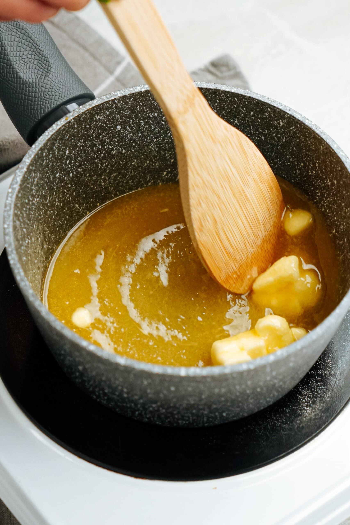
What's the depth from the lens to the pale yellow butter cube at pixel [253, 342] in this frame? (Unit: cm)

35.1 cm

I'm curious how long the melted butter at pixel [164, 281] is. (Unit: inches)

5.7 in

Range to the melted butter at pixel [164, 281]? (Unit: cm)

40.6 cm

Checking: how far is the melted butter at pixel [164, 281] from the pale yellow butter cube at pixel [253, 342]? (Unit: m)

0.072 m

